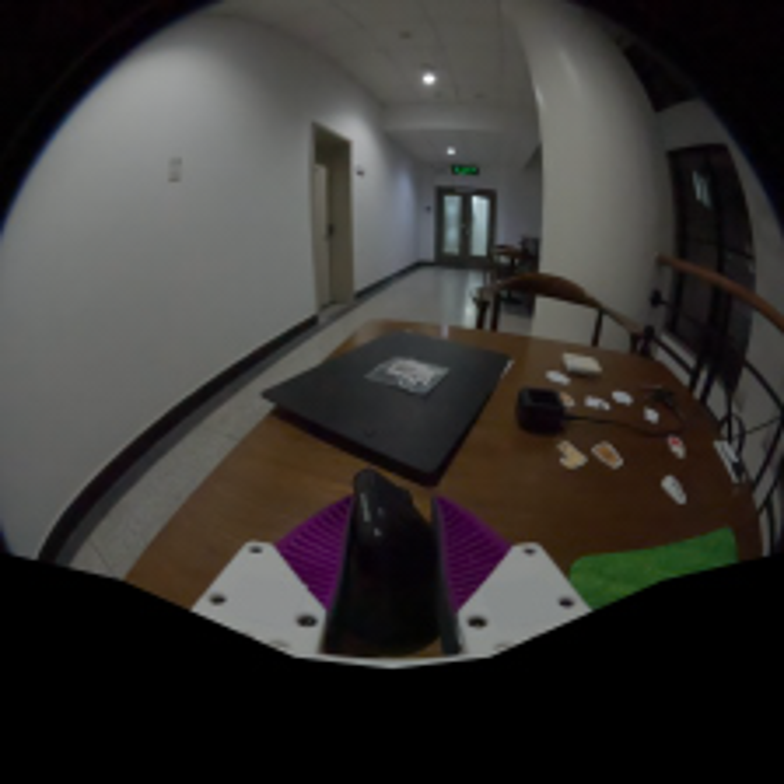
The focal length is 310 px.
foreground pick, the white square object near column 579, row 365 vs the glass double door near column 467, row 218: white square object
